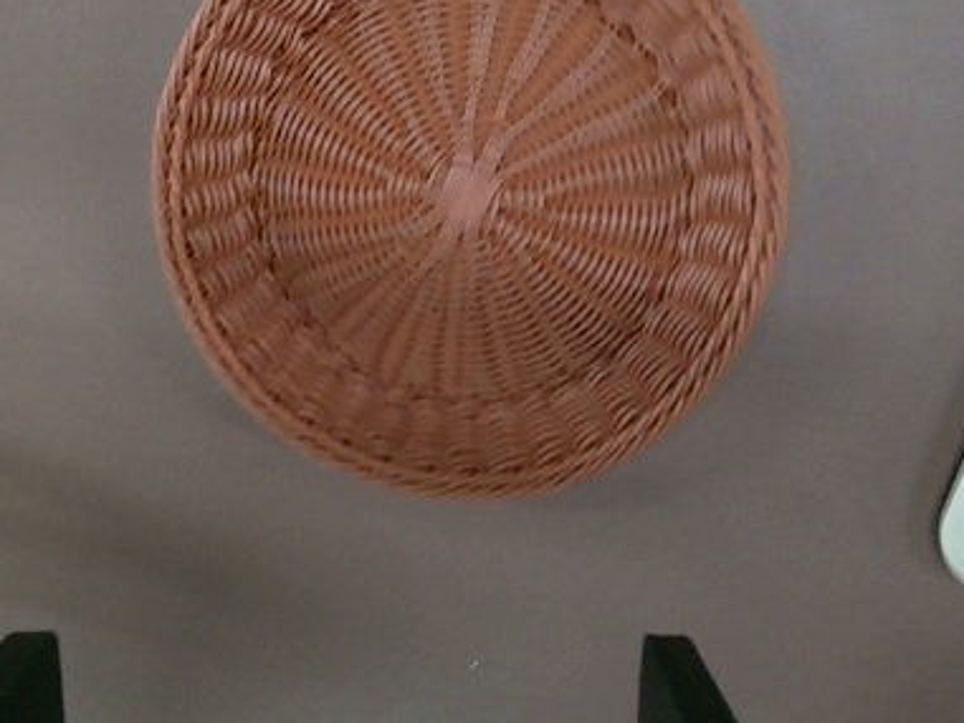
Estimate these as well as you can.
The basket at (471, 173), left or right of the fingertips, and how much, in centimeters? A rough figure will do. 3 cm right.
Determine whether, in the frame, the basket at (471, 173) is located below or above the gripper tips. Above.
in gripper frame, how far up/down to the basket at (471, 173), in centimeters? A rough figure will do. 8 cm up.
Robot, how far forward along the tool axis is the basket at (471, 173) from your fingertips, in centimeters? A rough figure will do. 34 cm.
